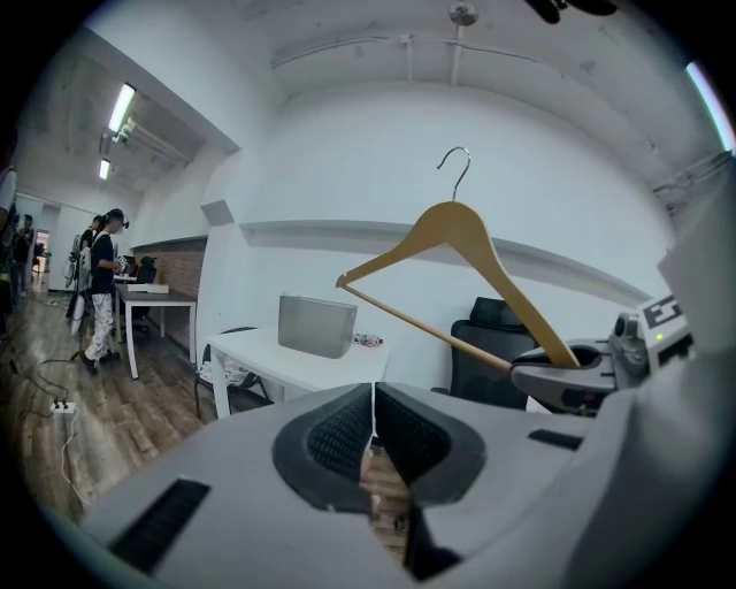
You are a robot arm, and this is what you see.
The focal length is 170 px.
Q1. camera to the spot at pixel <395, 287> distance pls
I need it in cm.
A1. Maybe 104.0 cm.

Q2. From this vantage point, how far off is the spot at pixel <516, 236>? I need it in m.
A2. I'd estimate 0.765 m.

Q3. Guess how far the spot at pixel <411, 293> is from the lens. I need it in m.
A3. Somewhere near 1.019 m.

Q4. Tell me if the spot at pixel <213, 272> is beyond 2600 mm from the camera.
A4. no

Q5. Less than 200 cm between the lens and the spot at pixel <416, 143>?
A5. yes

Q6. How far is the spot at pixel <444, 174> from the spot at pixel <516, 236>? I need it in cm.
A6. Roughly 54.5 cm.

